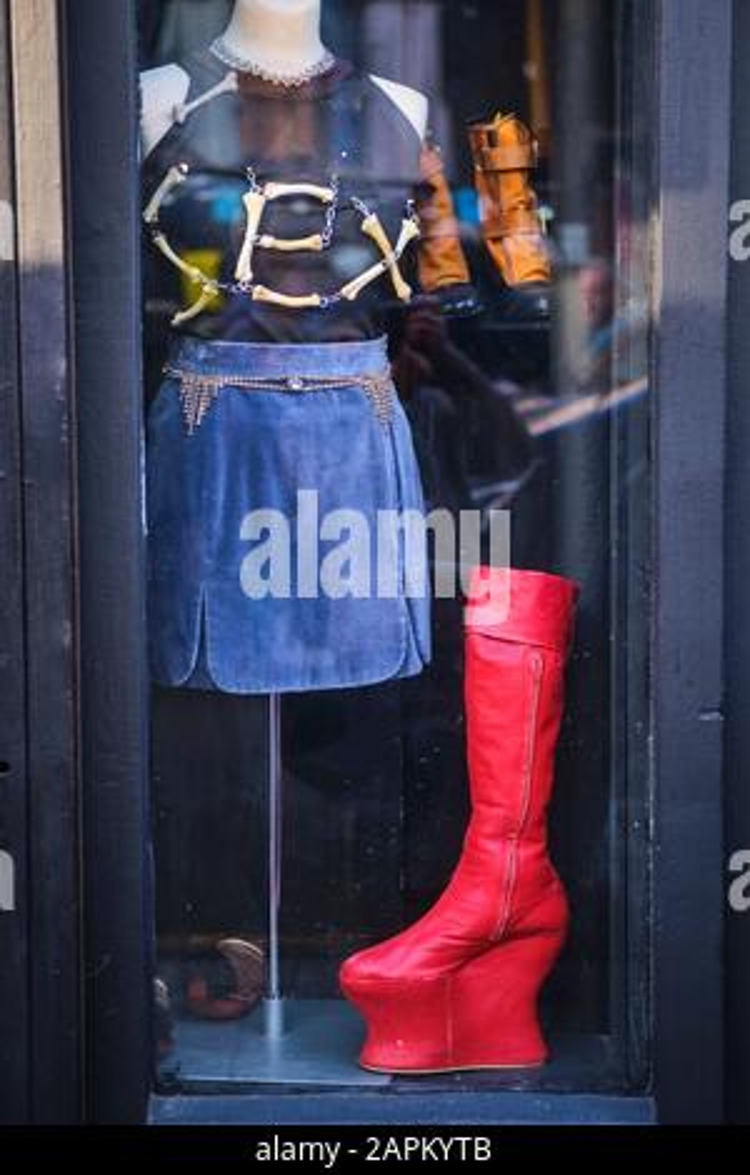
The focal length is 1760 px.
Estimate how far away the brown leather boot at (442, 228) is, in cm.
279.9
